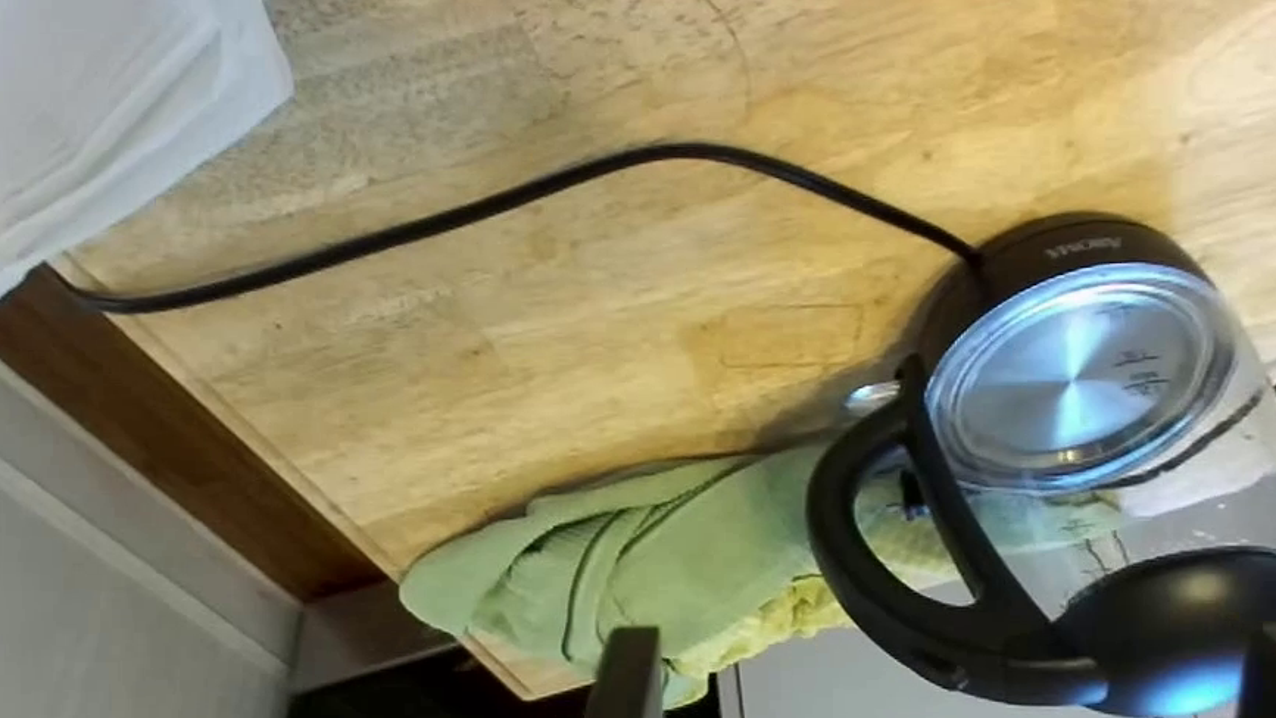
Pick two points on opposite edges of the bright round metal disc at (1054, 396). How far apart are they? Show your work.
True size ≈ 14.7 cm
Edge pixels: (941, 445), (1235, 319)
Size in pixels = √((1235 − 941)² + (445 − 319)²) = 320 px
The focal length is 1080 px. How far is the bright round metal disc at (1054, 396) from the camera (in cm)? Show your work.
Distance = focal length × true size ÷ size in pixels = 1080 × 14.7 ÷ 320 = 49.6 cm
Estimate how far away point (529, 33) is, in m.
0.419
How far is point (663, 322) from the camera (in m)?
0.538
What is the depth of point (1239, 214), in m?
0.522
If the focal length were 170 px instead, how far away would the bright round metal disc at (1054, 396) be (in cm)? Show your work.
Distance = focal length × true size ÷ size in pixels = 170 × 14.7 ÷ 320 = 7.8 cm
